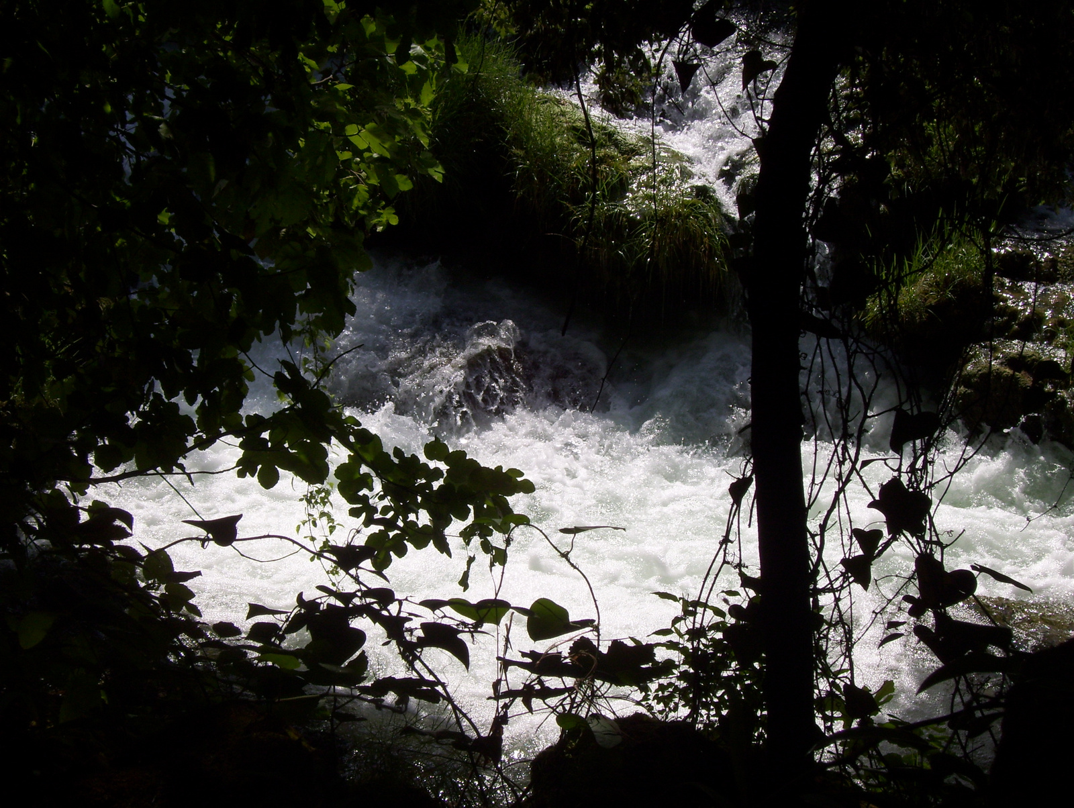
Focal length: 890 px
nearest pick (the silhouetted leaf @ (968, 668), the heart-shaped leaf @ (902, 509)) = silhouetted leaf
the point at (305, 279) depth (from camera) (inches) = 40.5
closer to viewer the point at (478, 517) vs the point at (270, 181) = point at (270, 181)
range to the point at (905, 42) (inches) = 41.7
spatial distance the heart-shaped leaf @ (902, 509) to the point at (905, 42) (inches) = 21.7
